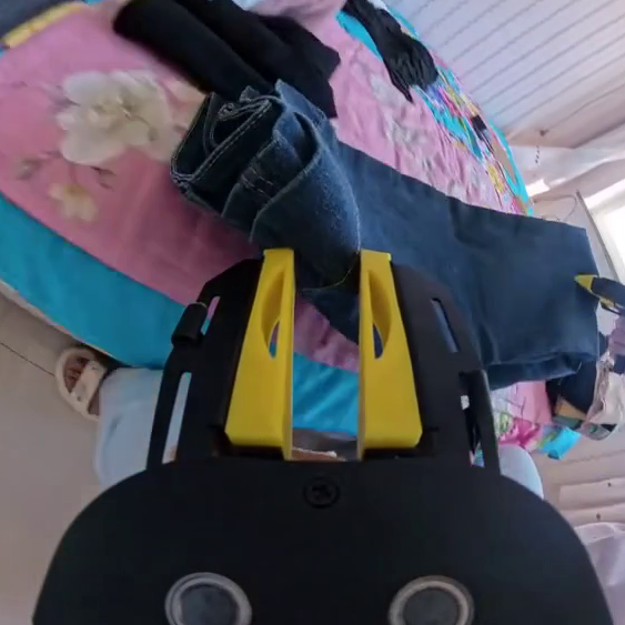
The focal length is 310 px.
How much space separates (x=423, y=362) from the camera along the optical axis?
80mm

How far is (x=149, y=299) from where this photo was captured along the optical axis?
26.2 cm

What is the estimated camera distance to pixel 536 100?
1506 mm

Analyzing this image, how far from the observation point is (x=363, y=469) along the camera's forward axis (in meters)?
0.056

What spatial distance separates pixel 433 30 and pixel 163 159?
84.73 inches

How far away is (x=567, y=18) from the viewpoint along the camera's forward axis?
36.17 inches

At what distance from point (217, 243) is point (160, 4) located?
306 mm

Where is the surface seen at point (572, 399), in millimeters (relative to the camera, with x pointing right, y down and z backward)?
(750, 299, -723)

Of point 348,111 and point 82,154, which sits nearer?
point 82,154

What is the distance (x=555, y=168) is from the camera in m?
1.707

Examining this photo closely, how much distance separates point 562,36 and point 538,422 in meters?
2.284

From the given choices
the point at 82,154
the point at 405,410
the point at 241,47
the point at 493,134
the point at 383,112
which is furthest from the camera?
the point at 493,134

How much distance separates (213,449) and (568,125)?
280.4 cm

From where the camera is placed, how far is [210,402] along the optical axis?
0.240 feet

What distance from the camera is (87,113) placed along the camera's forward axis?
0.210m

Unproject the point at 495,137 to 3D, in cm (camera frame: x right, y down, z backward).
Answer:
(119.4, -109.0, -157.7)

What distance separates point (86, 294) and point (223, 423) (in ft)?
0.851

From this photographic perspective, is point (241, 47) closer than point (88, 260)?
No

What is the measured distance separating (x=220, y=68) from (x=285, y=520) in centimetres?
41.0

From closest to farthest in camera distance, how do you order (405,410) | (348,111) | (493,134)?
(405,410) < (348,111) < (493,134)

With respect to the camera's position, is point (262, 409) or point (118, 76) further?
point (118, 76)

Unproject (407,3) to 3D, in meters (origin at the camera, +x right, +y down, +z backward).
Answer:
(0.572, -1.867, -1.230)

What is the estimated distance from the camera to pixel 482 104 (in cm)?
169.2
